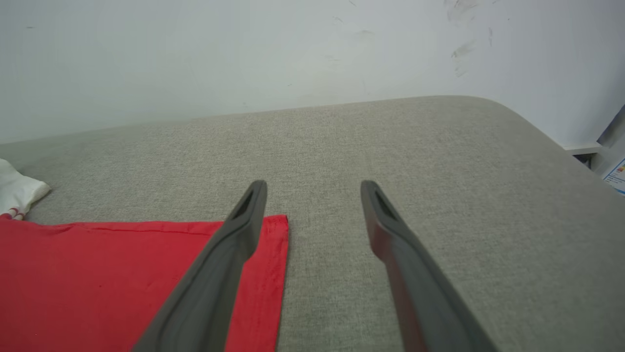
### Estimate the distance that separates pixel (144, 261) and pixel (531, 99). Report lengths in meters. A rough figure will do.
Straight line: 0.79 m.

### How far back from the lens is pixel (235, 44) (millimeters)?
Maybe 469 mm.

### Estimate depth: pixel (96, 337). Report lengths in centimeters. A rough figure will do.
About 15 cm from the camera.

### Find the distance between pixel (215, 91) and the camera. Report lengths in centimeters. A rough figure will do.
Around 53 cm.

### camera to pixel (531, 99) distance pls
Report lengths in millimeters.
It's about 550 mm away.

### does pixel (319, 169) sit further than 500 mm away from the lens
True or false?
false

